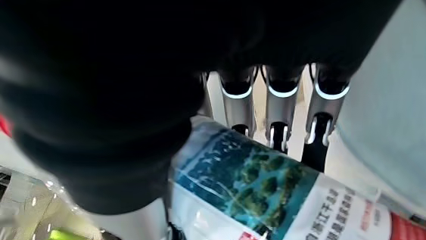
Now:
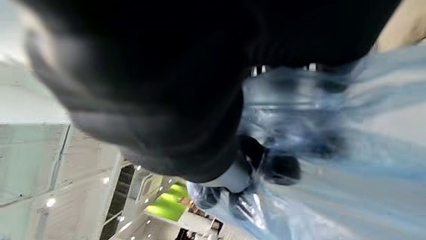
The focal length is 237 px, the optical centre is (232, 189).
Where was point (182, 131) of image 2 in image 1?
on the gripper
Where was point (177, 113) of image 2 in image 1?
on the gripper
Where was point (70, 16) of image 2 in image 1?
on the gripper
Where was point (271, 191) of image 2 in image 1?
moved
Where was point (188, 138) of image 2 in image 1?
on the gripper
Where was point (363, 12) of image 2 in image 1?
on the gripper
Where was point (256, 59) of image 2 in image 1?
on the gripper
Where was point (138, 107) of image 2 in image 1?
on the gripper
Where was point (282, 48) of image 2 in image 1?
on the gripper
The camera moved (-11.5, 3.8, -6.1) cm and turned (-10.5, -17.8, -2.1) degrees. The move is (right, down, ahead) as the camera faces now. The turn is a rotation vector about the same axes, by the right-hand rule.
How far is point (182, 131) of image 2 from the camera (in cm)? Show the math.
Match in image 1: it moves with the camera, so can't triangulate
Estimated depth ≈ 5.6 cm
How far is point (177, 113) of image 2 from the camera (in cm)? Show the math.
Match in image 1: it moves with the camera, so can't triangulate
Estimated depth ≈ 5.1 cm
